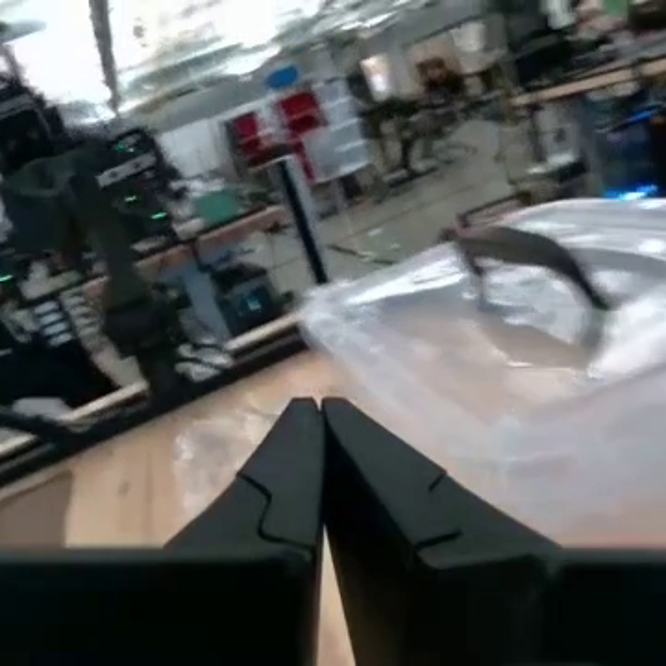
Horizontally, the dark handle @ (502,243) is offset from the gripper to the right.
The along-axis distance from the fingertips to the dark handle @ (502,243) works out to 17.2 cm.
